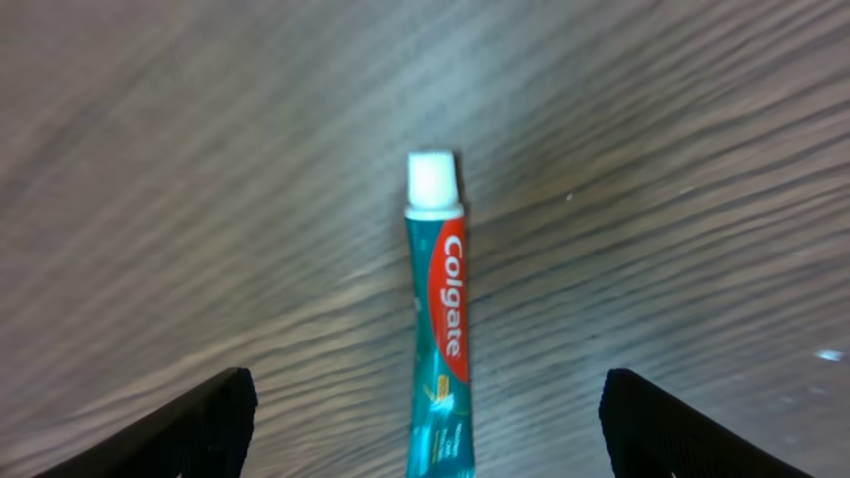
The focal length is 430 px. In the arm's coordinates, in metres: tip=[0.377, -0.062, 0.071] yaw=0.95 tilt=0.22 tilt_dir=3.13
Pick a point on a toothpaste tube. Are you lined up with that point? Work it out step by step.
Toothpaste tube: pixel (441, 458)
Spot straight below the gripper: (444, 290)
Gap right in the image ≈ 0.000 m
Gap up in the image ≈ -0.079 m
Image right, in the arm's axes = (cos(yaw), sin(yaw)) = (cos(0.95), sin(0.95)) = (0.582, 0.813)
Image up, in the arm's axes = (-sin(yaw), cos(yaw)) = (-0.813, 0.582)
Move = gap right * image right + gap up * image up = 0.000 * (0.582, 0.813) + (-0.079) * (-0.813, 0.582) = (0.064, -0.046) m
Goal = tip + move = (0.377, -0.062) + (0.064, -0.046) = (0.441, -0.108) m
Distance to move = sqrt(0.064^2 + (-0.046)^2) = 0.079 m
Lined up (within 0.02 m)? 0.079 >= 0.02, so no
